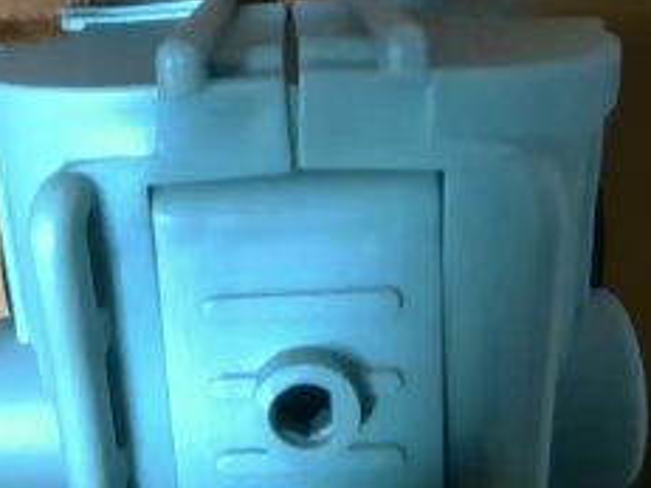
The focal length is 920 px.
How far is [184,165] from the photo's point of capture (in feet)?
0.201

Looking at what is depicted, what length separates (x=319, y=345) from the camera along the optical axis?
0.064 metres

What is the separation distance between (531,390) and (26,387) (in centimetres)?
3.7

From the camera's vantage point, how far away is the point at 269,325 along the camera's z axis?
0.207 ft

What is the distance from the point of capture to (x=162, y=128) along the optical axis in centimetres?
6.1

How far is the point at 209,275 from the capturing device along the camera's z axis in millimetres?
62

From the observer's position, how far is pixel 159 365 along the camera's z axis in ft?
0.208

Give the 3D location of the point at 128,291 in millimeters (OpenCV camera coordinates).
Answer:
(-13, 3, 62)

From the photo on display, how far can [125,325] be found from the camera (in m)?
0.063

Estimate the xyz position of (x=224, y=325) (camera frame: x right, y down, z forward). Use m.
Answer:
(-0.007, 0.006, 0.063)

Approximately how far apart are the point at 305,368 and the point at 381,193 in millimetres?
13

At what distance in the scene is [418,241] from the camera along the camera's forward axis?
0.063 m

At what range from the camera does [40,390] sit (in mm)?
67

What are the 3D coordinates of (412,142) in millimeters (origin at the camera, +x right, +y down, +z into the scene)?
(6, -7, 62)
